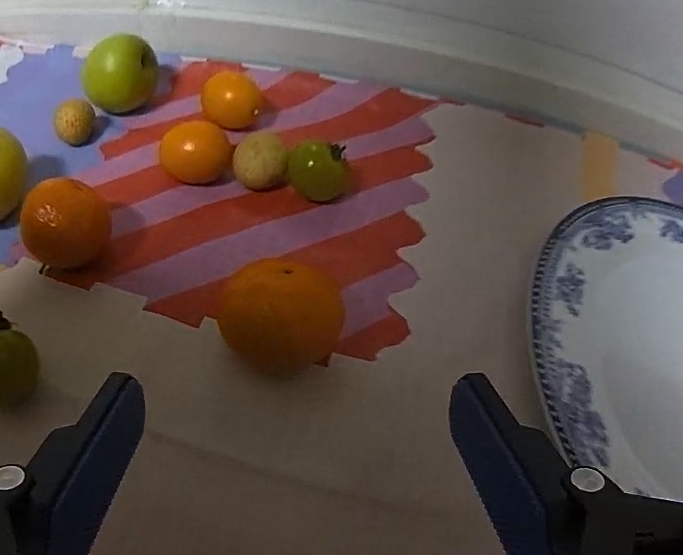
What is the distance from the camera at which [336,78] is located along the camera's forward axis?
287 mm

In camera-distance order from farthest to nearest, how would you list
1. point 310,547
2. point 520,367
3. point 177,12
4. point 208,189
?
1. point 177,12
2. point 208,189
3. point 520,367
4. point 310,547

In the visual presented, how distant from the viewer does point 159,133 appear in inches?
10.00

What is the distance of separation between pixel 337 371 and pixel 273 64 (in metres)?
0.210

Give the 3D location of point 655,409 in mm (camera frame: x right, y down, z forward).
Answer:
(131, 56, 168)

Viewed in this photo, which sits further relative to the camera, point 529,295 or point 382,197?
point 382,197

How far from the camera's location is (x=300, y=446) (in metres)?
0.153

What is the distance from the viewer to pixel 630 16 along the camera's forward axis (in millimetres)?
225

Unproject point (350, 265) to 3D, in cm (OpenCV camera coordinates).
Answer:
(0.4, -0.5, 20.6)

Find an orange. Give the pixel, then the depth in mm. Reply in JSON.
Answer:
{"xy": [281, 315], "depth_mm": 150}

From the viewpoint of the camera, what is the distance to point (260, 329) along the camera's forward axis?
0.151 meters

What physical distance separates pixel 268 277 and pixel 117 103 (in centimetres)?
17.1

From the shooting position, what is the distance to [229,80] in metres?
0.247

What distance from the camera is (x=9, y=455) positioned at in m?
0.132

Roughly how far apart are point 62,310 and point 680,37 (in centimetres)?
36.3

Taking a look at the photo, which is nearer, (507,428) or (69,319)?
(507,428)

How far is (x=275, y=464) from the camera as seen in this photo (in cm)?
14.8

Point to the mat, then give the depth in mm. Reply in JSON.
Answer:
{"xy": [258, 459], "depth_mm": 149}
